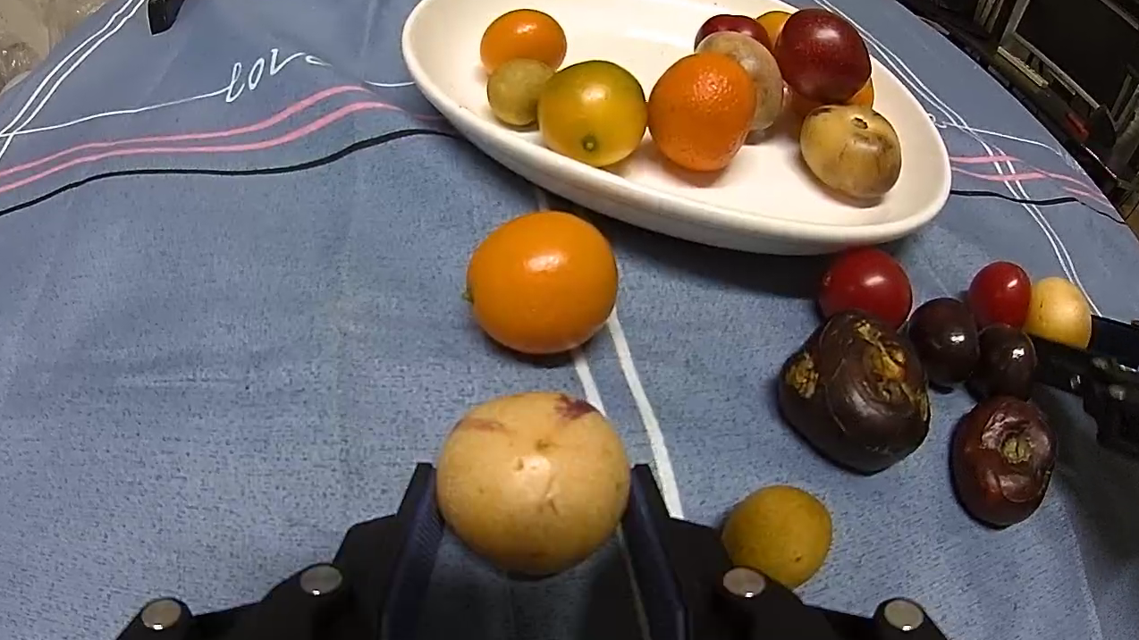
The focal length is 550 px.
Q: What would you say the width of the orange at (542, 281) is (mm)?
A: 37 millimetres
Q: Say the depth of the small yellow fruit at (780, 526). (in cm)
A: 10.4 centimetres
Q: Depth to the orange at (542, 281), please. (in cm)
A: 12.9 centimetres
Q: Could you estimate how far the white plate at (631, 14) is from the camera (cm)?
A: 27.9 centimetres
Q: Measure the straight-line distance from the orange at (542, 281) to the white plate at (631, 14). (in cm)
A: 23.7 centimetres
